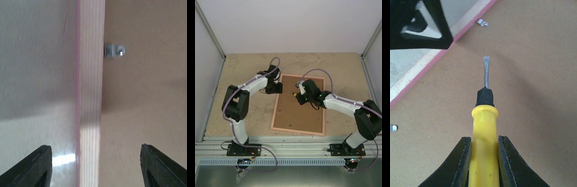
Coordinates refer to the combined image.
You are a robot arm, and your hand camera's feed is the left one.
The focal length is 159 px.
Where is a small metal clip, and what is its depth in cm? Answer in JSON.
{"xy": [114, 50], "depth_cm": 11.2}
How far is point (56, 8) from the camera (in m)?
0.107
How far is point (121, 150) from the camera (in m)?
0.131
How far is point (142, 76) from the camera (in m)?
0.121
